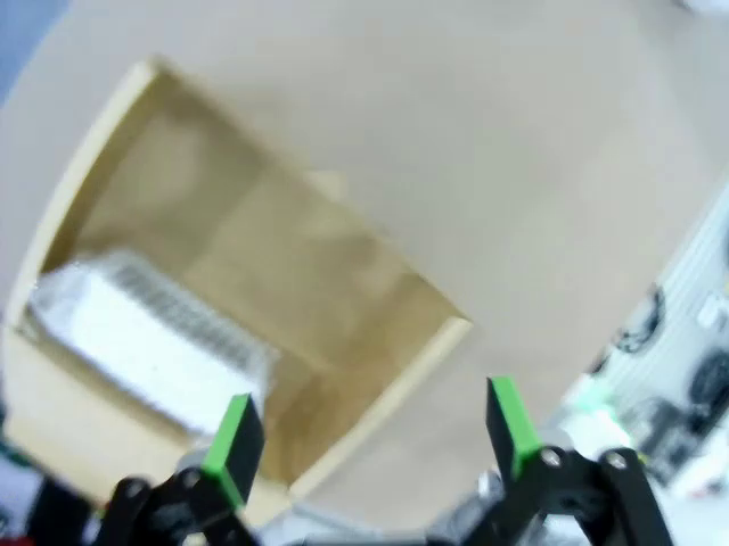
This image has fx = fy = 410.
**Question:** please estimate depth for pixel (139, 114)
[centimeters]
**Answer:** Pixel (139, 114) sits about 20.3 centimeters away.

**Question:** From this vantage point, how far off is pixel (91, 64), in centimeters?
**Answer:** I'd estimate 22.6 centimeters.

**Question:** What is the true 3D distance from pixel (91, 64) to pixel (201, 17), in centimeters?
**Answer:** 9.0 centimeters or so.

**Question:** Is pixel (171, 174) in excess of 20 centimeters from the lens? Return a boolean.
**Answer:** true

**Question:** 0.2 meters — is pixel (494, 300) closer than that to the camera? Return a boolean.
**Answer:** false

